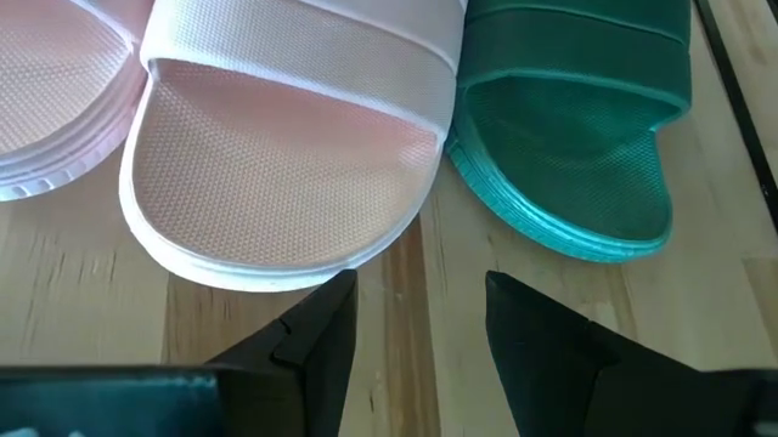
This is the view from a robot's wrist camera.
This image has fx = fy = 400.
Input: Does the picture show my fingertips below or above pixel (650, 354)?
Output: Above.
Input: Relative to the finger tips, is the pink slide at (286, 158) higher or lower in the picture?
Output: Higher.
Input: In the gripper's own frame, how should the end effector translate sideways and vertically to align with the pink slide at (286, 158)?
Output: 4.4 centimeters left, 3.2 centimeters up.
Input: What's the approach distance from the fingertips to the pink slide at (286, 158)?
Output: 2.7 centimeters.
